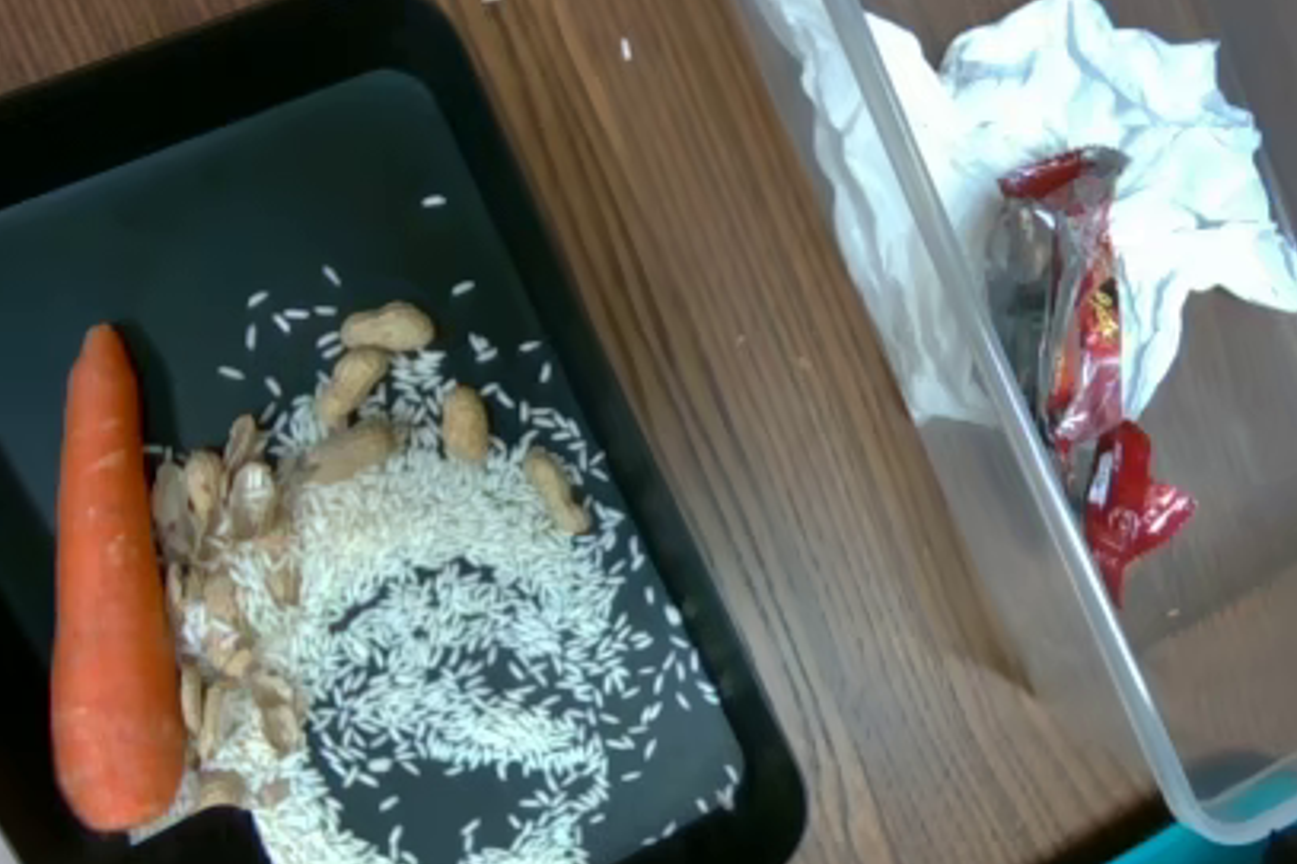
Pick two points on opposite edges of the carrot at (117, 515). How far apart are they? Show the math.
Real size ≈ 13.1 cm
Opposite edges: (117, 342), (117, 830)
Size in pixels = 830 − 342 = 488 px
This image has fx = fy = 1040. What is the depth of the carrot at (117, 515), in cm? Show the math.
Distance from the camera = focal length × real size ÷ size in pixels = 1040 × 13.1 ÷ 488 = 27.9 cm
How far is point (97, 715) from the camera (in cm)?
26.7
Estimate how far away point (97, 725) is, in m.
0.27
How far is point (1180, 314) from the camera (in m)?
0.37
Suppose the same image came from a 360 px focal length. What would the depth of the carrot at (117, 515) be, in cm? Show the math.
Distance from the camera = focal length × real size ÷ size in pixels = 360 × 13.1 ÷ 488 = 9.7 cm
